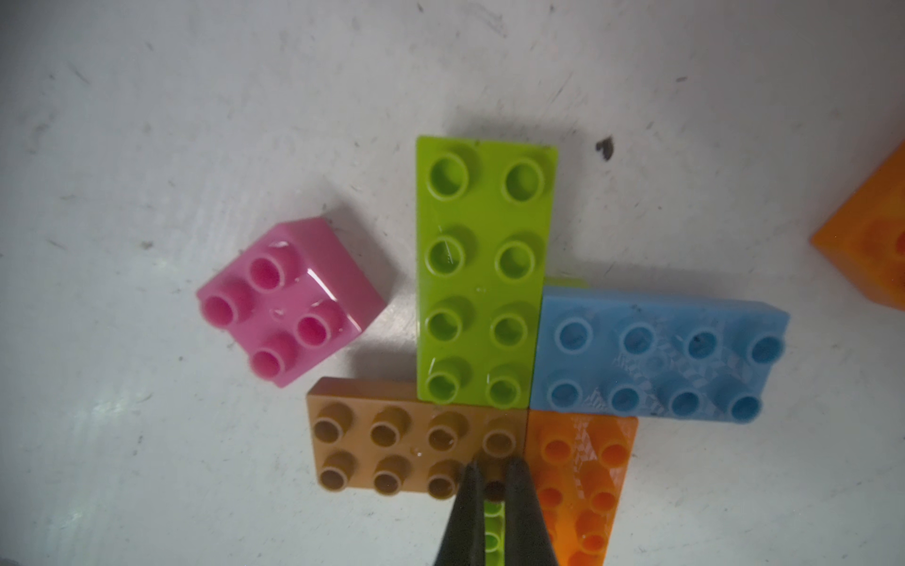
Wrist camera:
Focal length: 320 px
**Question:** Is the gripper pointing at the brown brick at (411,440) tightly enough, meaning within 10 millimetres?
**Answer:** No

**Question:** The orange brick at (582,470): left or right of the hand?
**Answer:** Right

